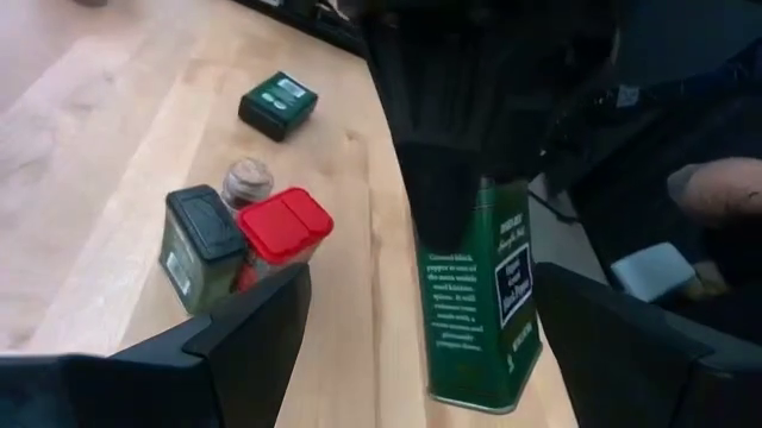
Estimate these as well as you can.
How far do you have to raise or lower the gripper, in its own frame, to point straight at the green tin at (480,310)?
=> 1.5 centimeters down
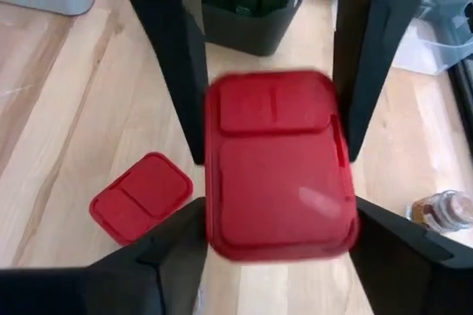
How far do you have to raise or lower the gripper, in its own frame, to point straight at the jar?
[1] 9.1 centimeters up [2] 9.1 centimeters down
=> [2] 9.1 centimeters down
